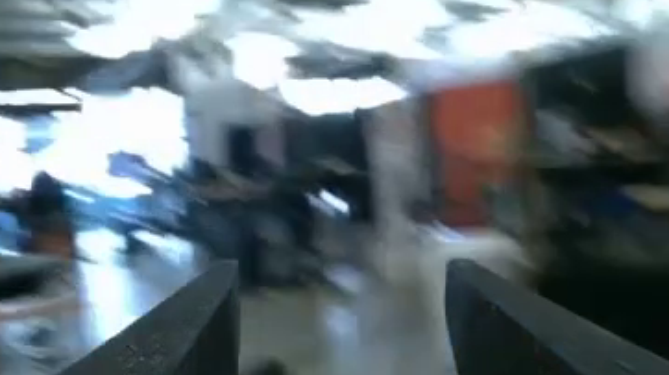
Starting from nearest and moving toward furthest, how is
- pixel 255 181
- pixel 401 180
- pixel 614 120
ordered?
1. pixel 614 120
2. pixel 401 180
3. pixel 255 181

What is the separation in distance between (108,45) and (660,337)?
433.1cm

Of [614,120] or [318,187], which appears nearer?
[614,120]

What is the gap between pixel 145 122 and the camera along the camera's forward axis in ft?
16.652

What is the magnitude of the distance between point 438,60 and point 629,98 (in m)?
1.734

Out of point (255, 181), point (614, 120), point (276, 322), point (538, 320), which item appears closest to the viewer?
point (538, 320)

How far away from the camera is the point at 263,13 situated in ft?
16.877

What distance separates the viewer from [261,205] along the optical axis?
551.9cm

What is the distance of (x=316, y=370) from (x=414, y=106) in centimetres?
235.7

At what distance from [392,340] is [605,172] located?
1.579m

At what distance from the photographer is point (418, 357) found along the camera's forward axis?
11.413 feet

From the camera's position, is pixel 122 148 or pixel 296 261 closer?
pixel 122 148

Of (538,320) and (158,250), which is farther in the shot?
(158,250)

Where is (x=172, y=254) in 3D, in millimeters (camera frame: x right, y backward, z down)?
(-1448, -5292, 593)

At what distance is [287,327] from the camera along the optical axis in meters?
4.236

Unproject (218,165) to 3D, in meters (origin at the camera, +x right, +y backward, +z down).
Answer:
(-1.043, -5.348, -0.198)

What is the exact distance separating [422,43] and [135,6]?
232.7 centimetres

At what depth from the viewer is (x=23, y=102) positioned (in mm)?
4626

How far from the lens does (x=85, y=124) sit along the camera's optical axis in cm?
487.8

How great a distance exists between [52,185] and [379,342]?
9.685 feet

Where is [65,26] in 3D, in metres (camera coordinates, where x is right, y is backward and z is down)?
(-2.150, -4.645, -1.284)

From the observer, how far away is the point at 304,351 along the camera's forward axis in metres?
3.727

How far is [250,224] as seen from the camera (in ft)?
18.138
